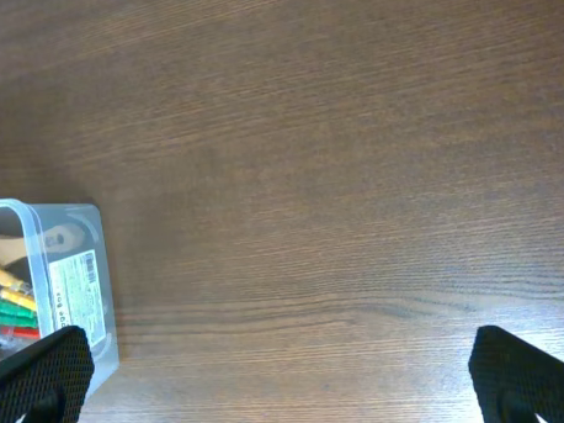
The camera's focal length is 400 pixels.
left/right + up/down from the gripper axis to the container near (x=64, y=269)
16.7 cm to the left and 10.8 cm down.
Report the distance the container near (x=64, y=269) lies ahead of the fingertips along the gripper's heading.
18.7 cm.
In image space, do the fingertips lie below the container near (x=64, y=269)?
Yes.
